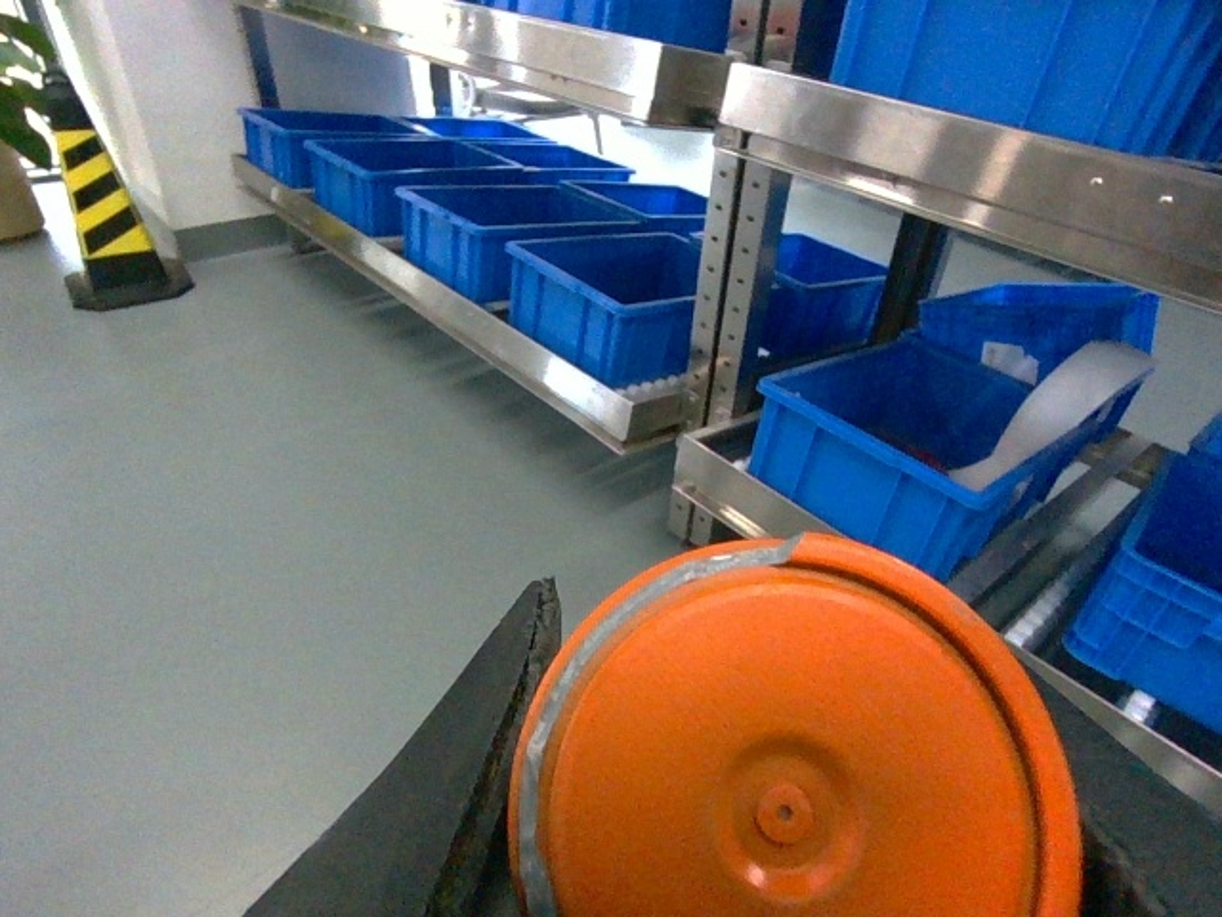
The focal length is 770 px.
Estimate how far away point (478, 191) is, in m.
1.915
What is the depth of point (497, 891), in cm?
6.8
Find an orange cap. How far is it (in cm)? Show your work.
Position in the image: (793, 736)
Edge pixels: (524, 725), (1053, 725)
Apparent size = 1053 - 524 = 529 px
True size ≈ 4.6 cm
Distance from the camera = focal length × true size / apparent size = 770 × 4.6 / 529 = 6.7 cm
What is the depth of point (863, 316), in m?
1.851
